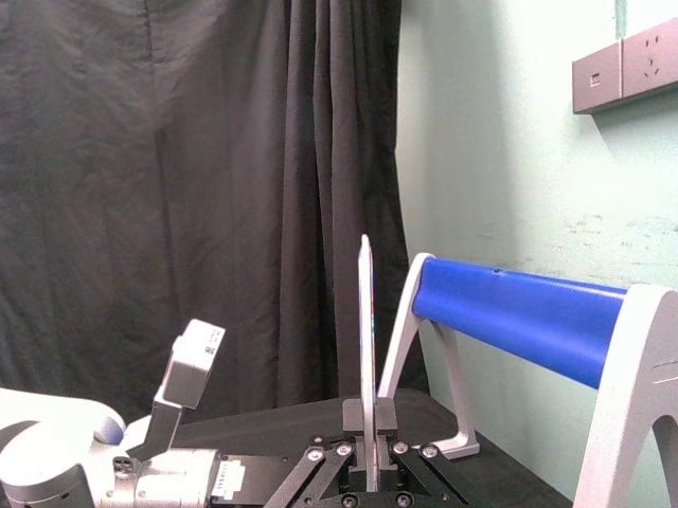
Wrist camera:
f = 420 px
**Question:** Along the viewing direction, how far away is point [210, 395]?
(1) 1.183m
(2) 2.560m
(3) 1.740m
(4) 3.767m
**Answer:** (1)

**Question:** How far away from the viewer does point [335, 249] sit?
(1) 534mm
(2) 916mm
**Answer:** (2)

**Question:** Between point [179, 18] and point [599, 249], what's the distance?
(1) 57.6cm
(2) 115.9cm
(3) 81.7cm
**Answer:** (2)

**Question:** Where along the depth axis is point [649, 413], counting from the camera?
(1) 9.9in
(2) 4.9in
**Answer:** (1)

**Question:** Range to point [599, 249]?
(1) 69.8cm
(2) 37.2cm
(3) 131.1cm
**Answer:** (1)

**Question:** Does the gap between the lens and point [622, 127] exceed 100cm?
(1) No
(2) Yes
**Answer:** (1)

